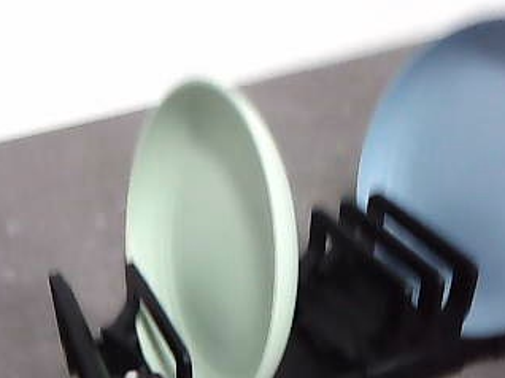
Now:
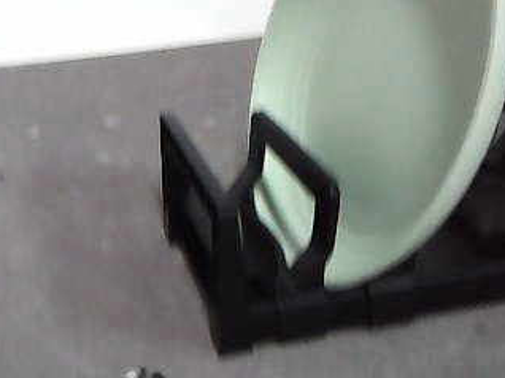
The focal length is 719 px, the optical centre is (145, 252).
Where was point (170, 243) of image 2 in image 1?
[70, 373]
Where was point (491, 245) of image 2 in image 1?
[325, 356]
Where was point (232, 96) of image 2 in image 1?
[119, 187]
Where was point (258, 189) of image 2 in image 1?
[138, 322]
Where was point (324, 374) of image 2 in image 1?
out of view
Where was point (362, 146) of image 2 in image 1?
[213, 300]
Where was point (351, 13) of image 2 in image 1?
[195, 184]
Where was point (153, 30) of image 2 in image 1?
[44, 112]
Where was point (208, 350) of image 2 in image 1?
out of view
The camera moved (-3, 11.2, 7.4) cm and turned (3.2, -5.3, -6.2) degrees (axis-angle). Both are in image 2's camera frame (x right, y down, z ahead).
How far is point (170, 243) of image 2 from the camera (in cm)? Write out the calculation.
Match in image 1: (70, 373)
Lens distortion: small
With the camera's turn undone = (70, 373) rotated by (-3.2, 5.3, 6.2) degrees = (121, 408)
Disparity in y = 408 - 243 = 165 px
Pixels from centre = 408 - 252 = 156 px
Depth = (focal length × move down - pixels from centre × move ahead) / disparity = (719 × 11.2 - 156 × 7.4) / 165 = (8052.8 - 1154.4) / 165 = 6898.4 / 165 = 41.8 cm
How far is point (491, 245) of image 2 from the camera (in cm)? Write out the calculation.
Match in image 1: (325, 356)
Lens distortion: small
With the camera's turn undone = (325, 356) rotated by (-3.2, 5.3, 6.2) degrees = (385, 424)
Disparity in y = 424 - 245 = 179 px
Pixels from centre = 424 - 252 = 172 px
Depth = (focal length × move down - pixels from centre × move ahead) / disparity = (719 × 11.2 - 172 × 7.4) / 179 = (8052.8 - 1272.8) / 179 = 6780 / 179 = 37.9 cm
